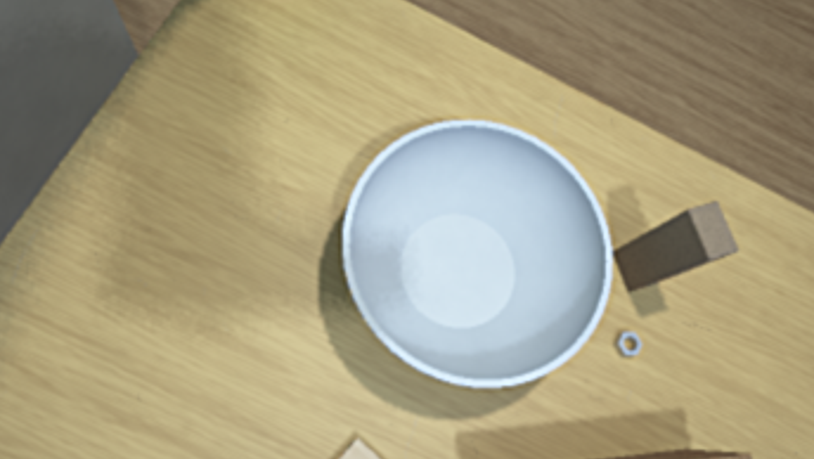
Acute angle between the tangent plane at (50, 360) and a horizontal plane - 0°
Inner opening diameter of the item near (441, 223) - 166 mm
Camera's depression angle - 70°
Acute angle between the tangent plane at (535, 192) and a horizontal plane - 56°
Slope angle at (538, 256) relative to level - 41°
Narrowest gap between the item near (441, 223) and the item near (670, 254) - 37 mm
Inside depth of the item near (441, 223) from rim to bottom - 61 mm
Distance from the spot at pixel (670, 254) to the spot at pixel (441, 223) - 158 mm
